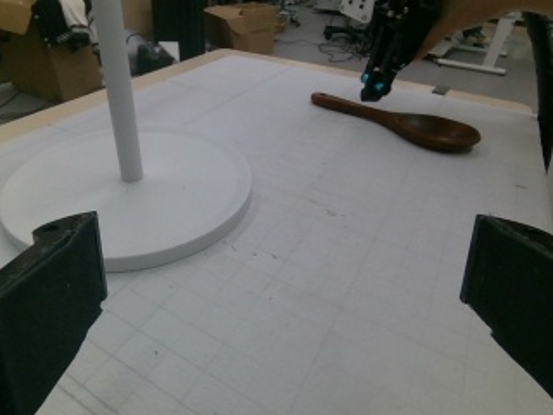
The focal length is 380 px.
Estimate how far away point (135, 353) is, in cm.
20.3
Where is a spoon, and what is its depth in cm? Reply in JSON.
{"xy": [443, 134], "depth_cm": 44.4}
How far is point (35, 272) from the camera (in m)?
0.07
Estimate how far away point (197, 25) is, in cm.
204.1
